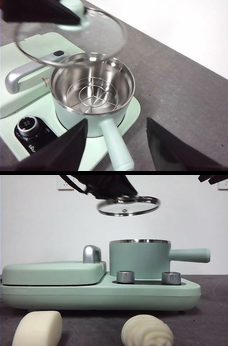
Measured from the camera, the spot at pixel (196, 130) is 42.8cm away.
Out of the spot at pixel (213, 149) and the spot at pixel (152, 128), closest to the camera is the spot at pixel (152, 128).
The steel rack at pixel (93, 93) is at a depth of 35.8cm.
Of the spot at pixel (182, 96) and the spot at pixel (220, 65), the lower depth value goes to the spot at pixel (182, 96).
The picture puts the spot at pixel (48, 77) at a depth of 34.8cm.
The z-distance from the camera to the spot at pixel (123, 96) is 32.7cm.
